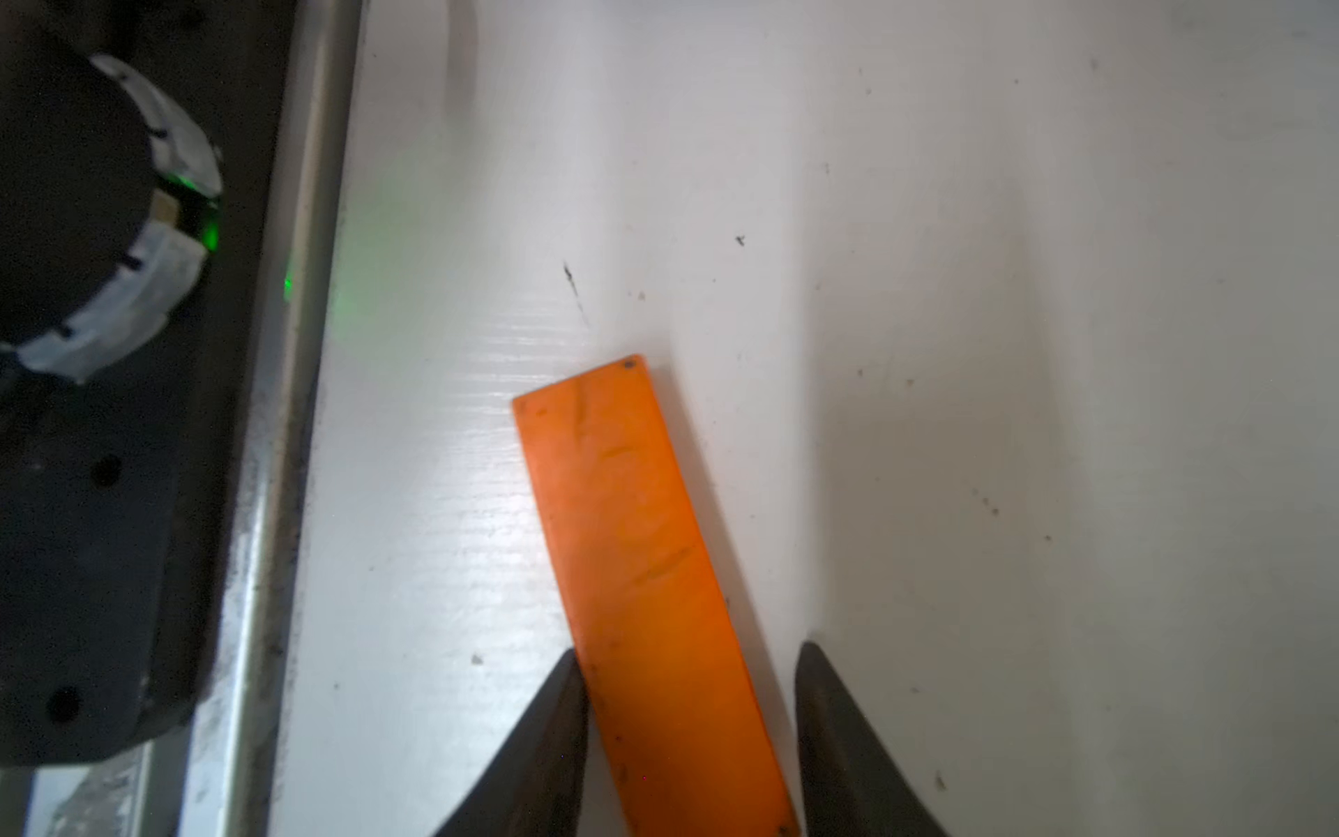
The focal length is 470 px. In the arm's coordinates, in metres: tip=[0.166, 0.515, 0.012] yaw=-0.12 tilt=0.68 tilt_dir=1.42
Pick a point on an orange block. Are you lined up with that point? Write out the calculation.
Orange block: pixel (637, 565)
Spot straight below the gripper: (679, 679)
Error right in the picture ≈ -0.009 m
Error up in the picture ≈ 0.022 m
Picture right, in the arm's axes = (cos(yaw), sin(yaw)) = (cos(-0.12), sin(-0.12)) = (0.993, -0.120)
Picture up, in the arm's axes = (-sin(yaw), cos(yaw)) = (0.120, 0.993)
Move = error right × picture right + error up × picture up = -0.009 × (0.993, -0.120) + 0.022 × (0.120, 0.993) = (-0.006, 0.023) m
Goal = tip + move = (0.166, 0.515) + (-0.006, 0.023) = (0.160, 0.538) m
Length of the move = √((-0.006)² + 0.023²) = 0.024 m
Lined up (within 0.02 m)? 0.024 ≥ 0.02, so no
